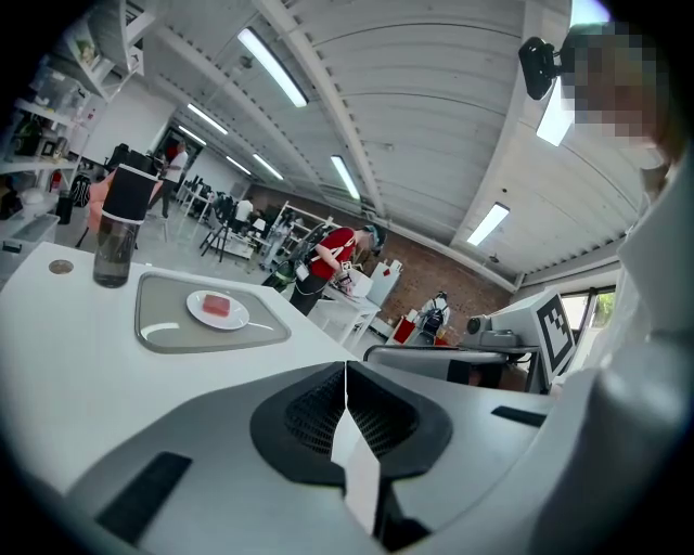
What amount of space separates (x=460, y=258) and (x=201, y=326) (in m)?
4.119

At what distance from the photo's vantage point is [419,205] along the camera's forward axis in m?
3.072

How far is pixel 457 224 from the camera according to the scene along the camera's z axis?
9.441 ft

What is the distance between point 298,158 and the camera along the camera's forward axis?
11.289 ft

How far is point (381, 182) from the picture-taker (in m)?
3.042

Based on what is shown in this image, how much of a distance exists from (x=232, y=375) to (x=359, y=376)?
26.8 centimetres

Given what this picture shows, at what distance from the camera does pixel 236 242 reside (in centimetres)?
315.6

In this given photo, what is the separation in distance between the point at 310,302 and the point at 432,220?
10.690 feet

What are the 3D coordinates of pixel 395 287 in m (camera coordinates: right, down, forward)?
(1.149, 0.225, 3.727)

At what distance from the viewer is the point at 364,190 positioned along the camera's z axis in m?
3.557

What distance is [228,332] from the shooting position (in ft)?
1.006

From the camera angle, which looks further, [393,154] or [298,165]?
[298,165]

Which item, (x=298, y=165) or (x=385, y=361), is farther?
(x=298, y=165)

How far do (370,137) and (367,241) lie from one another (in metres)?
1.937

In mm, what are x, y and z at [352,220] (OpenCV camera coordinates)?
(195, -1582, 4356)

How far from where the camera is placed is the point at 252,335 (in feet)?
1.145

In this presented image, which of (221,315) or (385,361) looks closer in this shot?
(385,361)

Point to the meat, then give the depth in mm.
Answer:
(216, 306), 316 mm
